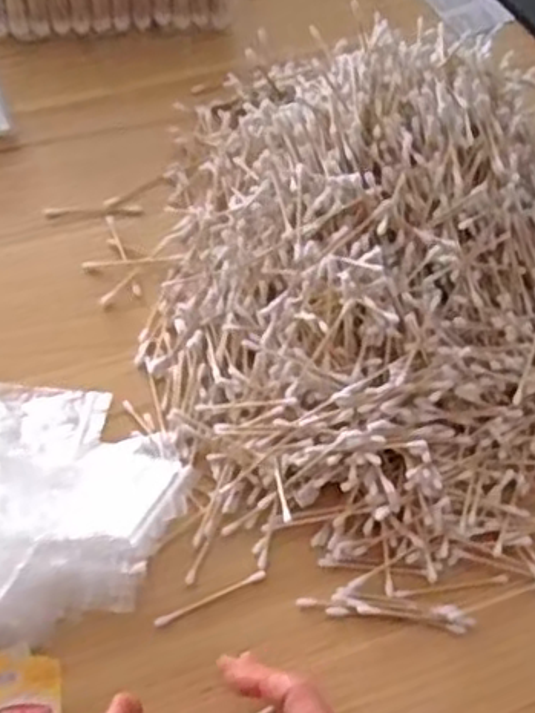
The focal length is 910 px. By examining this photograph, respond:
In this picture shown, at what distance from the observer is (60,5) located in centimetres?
73.3

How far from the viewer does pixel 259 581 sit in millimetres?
512

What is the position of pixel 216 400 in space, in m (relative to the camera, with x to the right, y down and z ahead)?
(-0.031, 0.028, 0.563)

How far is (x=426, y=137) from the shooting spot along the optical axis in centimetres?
58.6

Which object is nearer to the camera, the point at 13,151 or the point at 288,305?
the point at 288,305

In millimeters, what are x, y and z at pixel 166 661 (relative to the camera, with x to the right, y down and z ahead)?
(-55, 165, 482)

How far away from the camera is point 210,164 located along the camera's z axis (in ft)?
2.109

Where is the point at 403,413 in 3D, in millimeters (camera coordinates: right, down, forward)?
(79, 33, 522)

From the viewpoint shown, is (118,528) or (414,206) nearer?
(118,528)

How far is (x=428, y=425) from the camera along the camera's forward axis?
0.524 meters

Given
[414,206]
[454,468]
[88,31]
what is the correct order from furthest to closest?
[88,31] → [414,206] → [454,468]

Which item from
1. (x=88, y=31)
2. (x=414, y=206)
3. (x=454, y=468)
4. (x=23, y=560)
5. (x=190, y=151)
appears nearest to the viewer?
(x=23, y=560)

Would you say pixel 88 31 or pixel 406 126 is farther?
pixel 88 31

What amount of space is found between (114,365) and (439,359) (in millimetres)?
206

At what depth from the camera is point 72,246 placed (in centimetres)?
63.7

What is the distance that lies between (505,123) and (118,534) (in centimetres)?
35.1

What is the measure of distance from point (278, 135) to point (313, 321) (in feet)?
0.444

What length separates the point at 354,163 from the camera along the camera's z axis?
58.5cm

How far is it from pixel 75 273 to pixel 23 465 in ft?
0.493

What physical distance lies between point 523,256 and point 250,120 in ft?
0.659

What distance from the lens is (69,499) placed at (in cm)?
51.5

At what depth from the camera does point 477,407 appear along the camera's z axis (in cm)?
54.1

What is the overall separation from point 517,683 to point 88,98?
52.6 cm
